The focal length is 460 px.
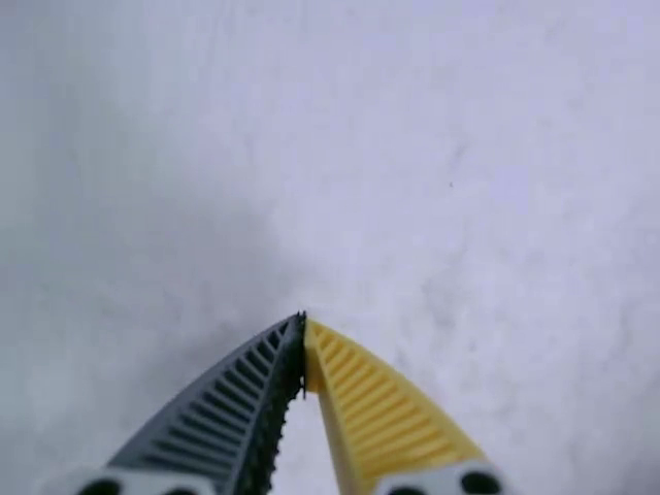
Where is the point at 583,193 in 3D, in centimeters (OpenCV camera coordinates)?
(7.9, -1.7, 14.6)

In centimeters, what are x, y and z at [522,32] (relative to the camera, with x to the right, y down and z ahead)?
(6.0, -6.7, 14.6)

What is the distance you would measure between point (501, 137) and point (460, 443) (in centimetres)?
9.8

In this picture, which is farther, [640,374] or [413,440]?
[640,374]

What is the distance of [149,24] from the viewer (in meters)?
0.14

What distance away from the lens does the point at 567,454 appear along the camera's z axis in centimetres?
14.4

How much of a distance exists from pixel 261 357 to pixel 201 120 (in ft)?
0.25

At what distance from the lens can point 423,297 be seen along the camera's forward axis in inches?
5.67

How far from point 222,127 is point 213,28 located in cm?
3.1

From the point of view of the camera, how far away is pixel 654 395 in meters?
0.14

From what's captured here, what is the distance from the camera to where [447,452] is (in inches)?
3.22

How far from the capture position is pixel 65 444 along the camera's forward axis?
0.14m

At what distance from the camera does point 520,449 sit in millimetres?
144

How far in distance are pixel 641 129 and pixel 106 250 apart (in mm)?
170

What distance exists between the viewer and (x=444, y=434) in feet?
0.28

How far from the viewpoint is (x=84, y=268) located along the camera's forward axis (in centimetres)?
14.2

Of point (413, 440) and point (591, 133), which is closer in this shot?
point (413, 440)

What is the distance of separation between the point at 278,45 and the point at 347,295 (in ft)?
0.26

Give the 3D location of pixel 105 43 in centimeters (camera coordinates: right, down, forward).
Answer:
(-6.9, -6.3, 14.3)

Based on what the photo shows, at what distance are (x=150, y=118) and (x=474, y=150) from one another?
0.10 meters
